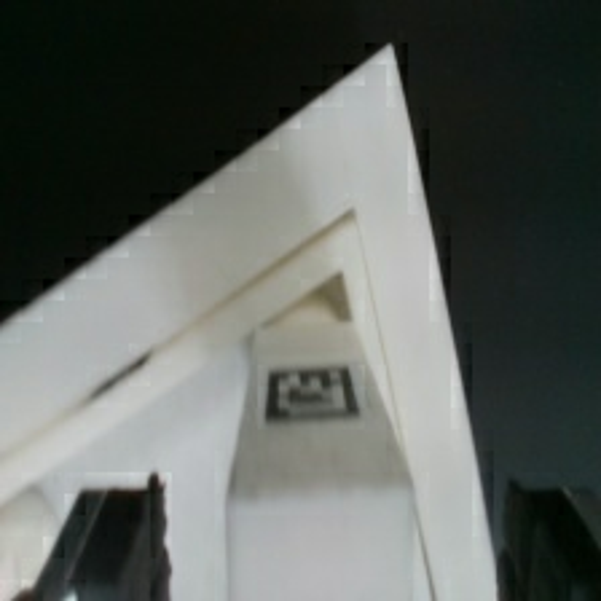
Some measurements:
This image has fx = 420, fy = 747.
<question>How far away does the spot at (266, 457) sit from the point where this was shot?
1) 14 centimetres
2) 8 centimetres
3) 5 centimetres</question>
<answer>2) 8 centimetres</answer>
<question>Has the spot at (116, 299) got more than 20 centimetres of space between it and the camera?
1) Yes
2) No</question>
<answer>2) No</answer>
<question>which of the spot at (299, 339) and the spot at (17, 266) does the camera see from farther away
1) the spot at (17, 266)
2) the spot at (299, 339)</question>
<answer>1) the spot at (17, 266)</answer>
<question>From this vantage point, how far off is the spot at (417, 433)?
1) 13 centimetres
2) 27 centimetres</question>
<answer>1) 13 centimetres</answer>
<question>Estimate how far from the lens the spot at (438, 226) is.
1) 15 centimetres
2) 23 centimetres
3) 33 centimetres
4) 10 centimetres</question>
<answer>1) 15 centimetres</answer>
